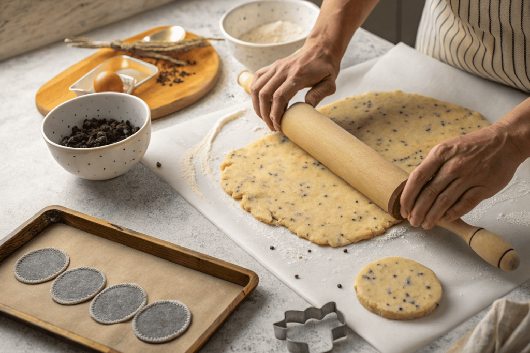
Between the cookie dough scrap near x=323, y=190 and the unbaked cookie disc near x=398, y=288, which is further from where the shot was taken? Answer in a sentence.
Of the unbaked cookie disc near x=398, y=288 and the cookie dough scrap near x=323, y=190, the one farther from the camera is the cookie dough scrap.
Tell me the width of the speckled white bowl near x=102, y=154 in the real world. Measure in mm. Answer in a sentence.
The breadth of the speckled white bowl near x=102, y=154 is about 137 millimetres.
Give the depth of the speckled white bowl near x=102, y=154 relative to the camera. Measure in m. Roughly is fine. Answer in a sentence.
In camera coordinates, the speckled white bowl near x=102, y=154 has a depth of 0.82 metres.
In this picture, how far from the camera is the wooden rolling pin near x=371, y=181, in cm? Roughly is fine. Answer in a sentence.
Relative to the camera, the wooden rolling pin near x=371, y=181 sits at a depth of 78 centimetres.
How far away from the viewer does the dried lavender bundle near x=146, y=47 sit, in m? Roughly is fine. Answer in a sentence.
The depth of the dried lavender bundle near x=146, y=47 is 1.09 metres.
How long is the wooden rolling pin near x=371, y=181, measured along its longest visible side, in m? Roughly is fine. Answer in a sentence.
At full length, the wooden rolling pin near x=371, y=181 measures close to 0.41 metres.
